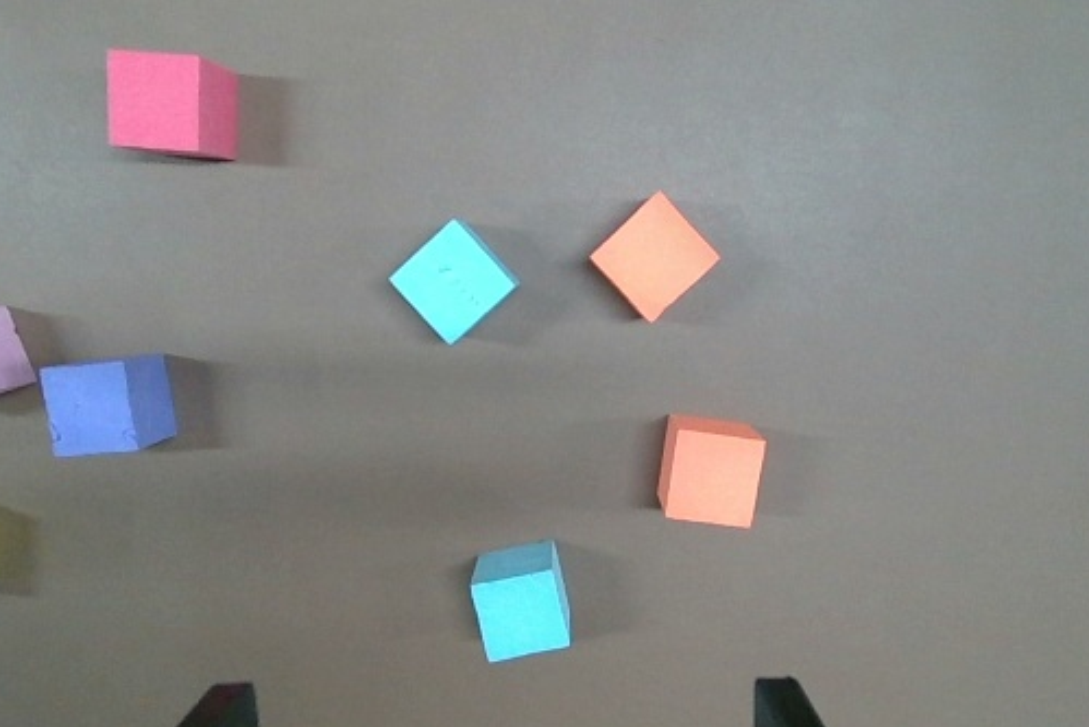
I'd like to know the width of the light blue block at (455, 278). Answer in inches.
approx. 2.4 in
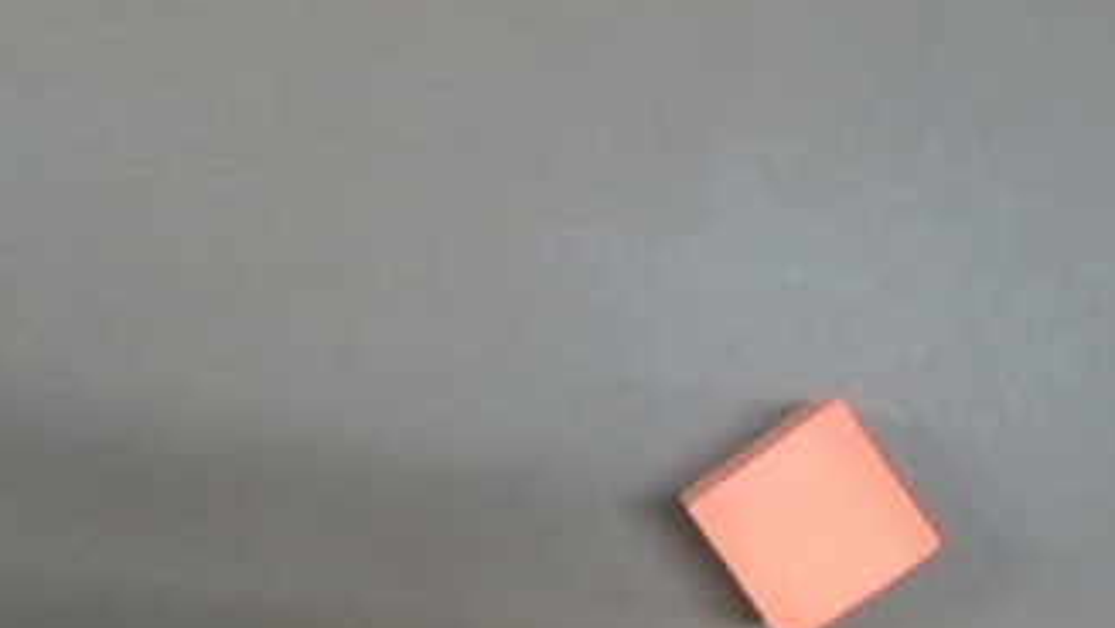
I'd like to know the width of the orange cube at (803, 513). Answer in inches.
approx. 2.4 in
